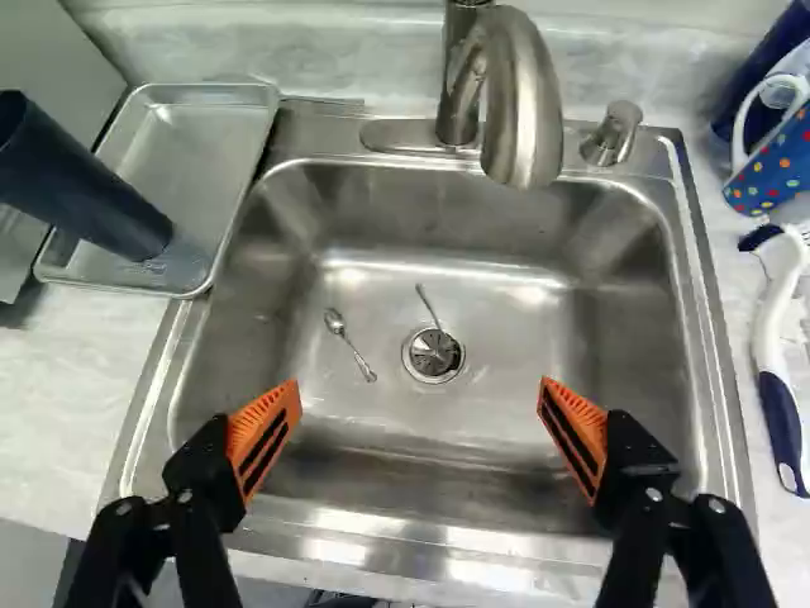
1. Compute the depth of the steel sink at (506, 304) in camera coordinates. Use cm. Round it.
around 56 centimeters
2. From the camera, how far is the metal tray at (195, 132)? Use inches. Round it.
around 17 inches
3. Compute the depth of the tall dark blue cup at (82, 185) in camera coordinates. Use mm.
around 267 millimeters
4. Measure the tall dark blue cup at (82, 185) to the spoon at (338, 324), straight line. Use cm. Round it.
around 35 centimeters
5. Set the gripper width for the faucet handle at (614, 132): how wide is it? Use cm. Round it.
around 5 centimeters
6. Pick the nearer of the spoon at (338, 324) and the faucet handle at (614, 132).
the faucet handle
